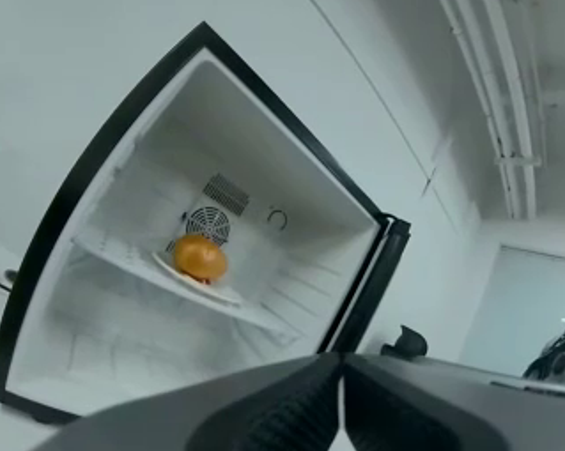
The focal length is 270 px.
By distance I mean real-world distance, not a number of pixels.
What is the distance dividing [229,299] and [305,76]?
1.05 metres

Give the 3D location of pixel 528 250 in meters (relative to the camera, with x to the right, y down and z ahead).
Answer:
(2.547, 0.273, 2.054)

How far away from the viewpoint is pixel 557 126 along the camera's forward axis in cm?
174.0

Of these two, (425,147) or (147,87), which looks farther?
(425,147)

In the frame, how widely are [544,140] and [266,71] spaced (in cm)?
260.4

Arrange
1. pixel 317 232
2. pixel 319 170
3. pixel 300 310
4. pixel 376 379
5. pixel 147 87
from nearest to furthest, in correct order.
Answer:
pixel 376 379, pixel 147 87, pixel 319 170, pixel 300 310, pixel 317 232

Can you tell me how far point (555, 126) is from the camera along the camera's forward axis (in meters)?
1.76

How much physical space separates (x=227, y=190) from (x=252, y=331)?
0.941 ft

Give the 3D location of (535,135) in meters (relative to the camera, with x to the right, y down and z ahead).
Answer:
(2.155, -0.819, 1.604)

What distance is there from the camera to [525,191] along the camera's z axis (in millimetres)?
1961

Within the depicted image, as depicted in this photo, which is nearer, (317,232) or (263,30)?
(317,232)

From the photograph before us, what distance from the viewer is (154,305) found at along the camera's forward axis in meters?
0.47

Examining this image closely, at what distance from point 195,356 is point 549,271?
309.5 cm

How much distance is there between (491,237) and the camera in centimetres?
241.0

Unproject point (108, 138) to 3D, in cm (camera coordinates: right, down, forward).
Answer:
(-16.5, -7.9, 23.5)

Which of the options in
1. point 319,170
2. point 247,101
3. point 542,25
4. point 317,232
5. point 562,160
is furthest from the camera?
point 562,160

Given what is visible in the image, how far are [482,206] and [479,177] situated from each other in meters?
0.42

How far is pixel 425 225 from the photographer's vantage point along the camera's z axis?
1.80m

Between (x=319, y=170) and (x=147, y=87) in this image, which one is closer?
(x=147, y=87)

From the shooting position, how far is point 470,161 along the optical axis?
6.856 feet

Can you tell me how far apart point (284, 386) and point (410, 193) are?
5.861 feet

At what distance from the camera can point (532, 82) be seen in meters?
1.37

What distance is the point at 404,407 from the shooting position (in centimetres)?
6.4
